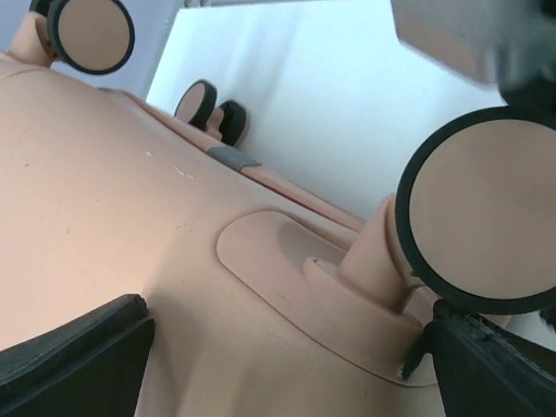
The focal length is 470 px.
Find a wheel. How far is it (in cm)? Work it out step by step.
Pixel: (508, 204)
Edge pixels: (507, 107), (507, 314)
Span in pixels = 314 − 107 = 207 px
Real span ≈ 5.1 cm
Depth = focal length × real span / span in pixels = 470 × 5.1 / 207 = 11.6 cm
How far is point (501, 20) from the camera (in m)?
0.087
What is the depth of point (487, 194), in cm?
11.5
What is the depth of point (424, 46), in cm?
10.9
